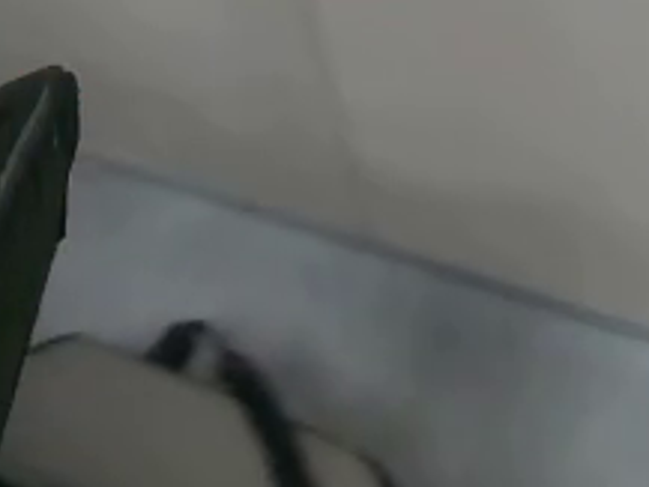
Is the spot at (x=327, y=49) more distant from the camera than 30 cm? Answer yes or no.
yes
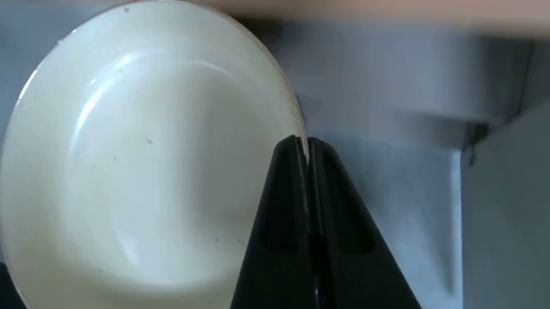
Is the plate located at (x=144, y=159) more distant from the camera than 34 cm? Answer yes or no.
no
